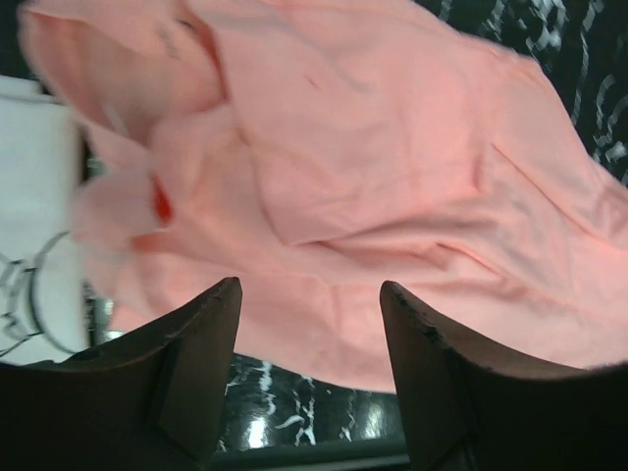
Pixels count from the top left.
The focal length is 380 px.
the pink cloth at 317,151 less than 27 centimeters from the end effector fingertips

yes

